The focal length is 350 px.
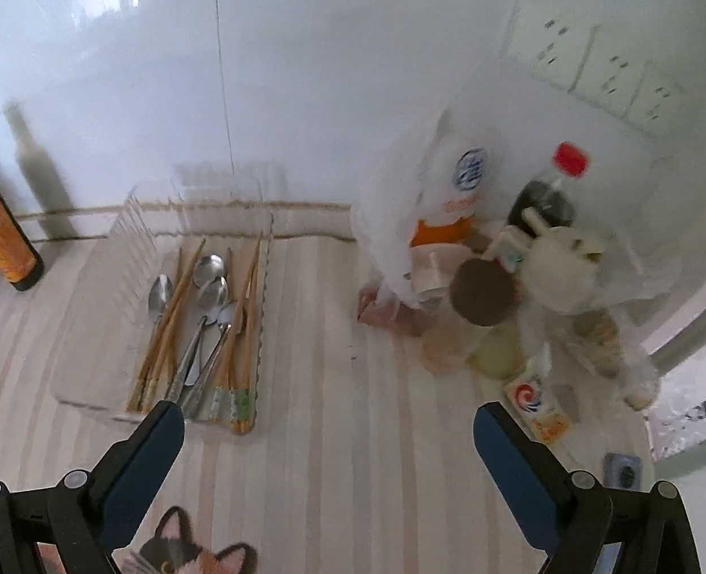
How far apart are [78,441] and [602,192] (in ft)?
2.222

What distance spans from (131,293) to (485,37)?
45.6cm

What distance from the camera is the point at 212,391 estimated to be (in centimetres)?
30.1

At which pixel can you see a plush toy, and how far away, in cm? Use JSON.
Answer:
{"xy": [562, 273], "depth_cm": 23.5}

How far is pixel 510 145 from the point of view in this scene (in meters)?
0.331

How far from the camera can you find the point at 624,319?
0.330 metres

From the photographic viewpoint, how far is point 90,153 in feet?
0.994

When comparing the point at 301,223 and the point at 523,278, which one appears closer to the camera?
the point at 523,278

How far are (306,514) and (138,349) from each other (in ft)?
0.772

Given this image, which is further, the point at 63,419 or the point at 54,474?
the point at 63,419

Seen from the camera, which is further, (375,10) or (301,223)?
(301,223)

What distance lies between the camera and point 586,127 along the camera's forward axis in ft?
0.972

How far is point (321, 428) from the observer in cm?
29.6

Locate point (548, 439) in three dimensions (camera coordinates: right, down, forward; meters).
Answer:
(0.211, 0.156, 0.302)

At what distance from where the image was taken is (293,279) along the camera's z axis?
1.265ft

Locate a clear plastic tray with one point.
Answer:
[103,395]

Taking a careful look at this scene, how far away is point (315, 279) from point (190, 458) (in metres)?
0.230

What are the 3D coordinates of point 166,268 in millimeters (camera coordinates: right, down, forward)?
(-222, -24, 376)

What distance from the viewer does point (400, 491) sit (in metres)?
0.268
